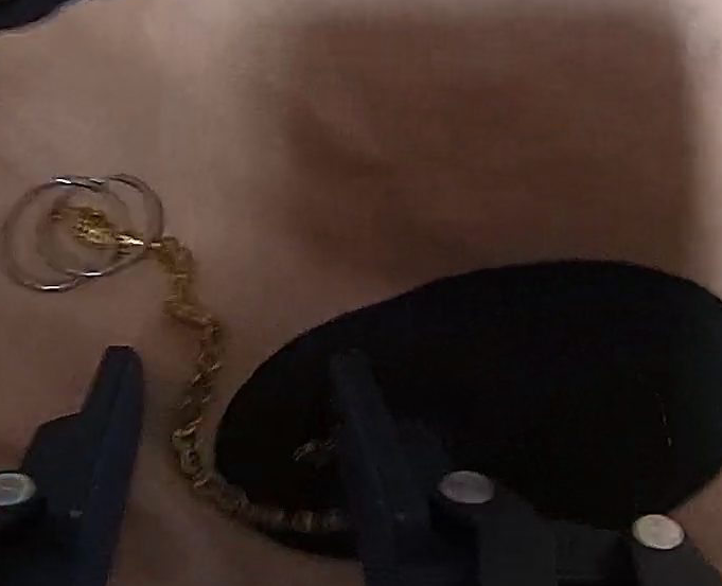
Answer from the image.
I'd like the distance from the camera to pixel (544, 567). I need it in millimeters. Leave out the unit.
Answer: 72
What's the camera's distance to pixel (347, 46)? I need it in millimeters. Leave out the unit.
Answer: 132
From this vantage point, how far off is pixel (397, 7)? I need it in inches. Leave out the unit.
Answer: 5.1
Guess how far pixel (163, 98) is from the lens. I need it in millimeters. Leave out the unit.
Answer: 140
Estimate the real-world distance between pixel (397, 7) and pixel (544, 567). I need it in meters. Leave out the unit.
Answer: 0.110
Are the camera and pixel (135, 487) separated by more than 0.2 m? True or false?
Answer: false
